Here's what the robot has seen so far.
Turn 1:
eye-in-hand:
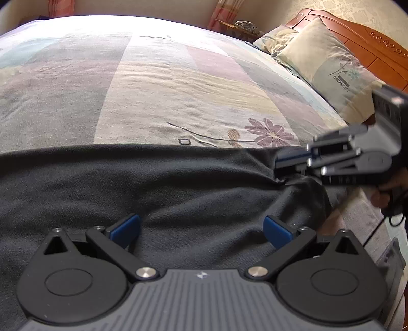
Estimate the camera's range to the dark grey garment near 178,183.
7.0 inches
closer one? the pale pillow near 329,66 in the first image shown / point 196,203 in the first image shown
point 196,203 in the first image shown
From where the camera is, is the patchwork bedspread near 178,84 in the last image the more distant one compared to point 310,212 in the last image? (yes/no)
yes
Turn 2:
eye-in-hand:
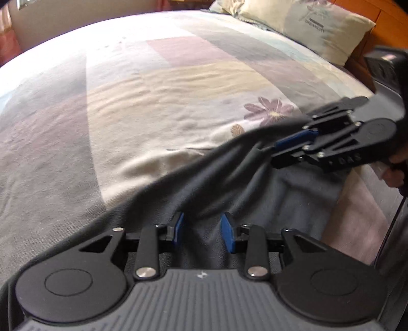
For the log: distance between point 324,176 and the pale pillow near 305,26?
32.1 inches
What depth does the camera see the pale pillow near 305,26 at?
22.5 inches
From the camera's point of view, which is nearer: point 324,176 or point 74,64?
point 324,176
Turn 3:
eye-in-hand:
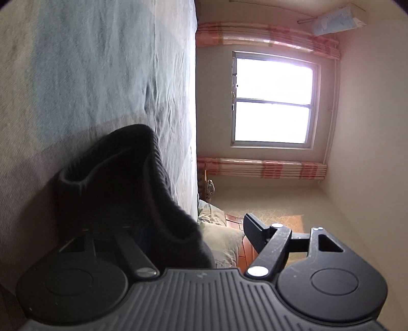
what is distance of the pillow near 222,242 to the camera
56.4 inches
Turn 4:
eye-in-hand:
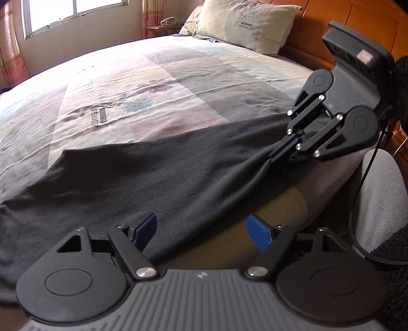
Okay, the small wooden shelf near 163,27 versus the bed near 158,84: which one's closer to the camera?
the bed
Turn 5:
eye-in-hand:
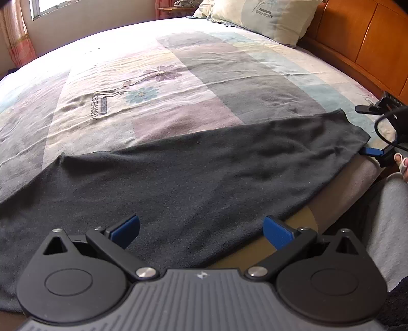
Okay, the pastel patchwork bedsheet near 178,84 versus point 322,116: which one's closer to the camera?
point 322,116
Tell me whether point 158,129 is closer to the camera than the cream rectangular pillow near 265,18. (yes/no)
yes
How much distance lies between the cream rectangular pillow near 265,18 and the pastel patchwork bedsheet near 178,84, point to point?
29.2 inches
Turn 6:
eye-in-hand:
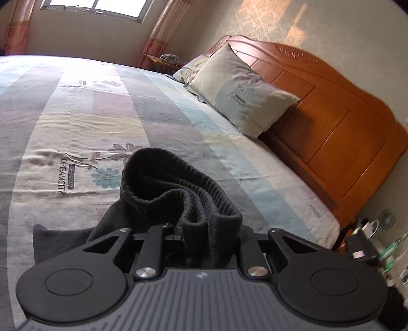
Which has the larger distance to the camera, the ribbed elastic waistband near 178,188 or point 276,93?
point 276,93
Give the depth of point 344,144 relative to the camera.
29.2 inches
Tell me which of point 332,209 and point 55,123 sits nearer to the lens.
point 55,123
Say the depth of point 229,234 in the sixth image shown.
3.5 inches
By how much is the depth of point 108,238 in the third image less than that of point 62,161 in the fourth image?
6.0 inches
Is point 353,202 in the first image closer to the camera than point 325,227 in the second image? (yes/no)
no
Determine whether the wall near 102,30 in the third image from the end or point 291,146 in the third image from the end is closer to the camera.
point 291,146 in the third image from the end
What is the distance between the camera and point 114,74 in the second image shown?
12.3 inches
